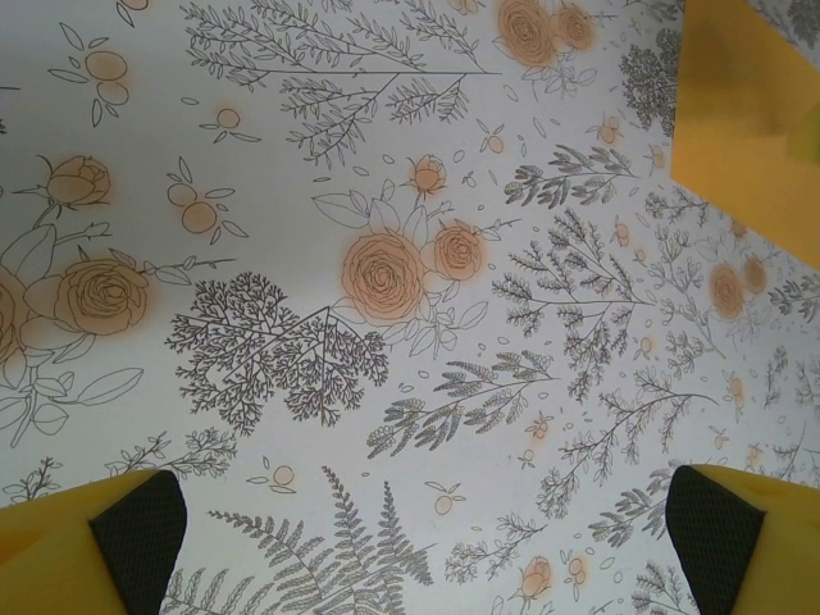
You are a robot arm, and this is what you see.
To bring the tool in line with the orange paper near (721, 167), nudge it right.
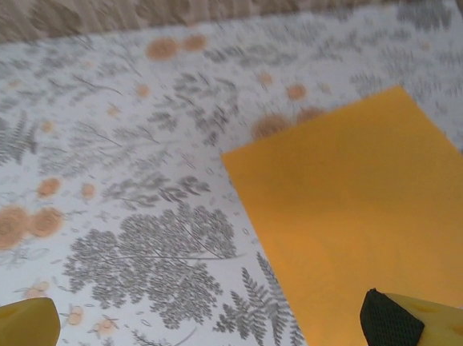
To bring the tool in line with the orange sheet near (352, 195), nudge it right.
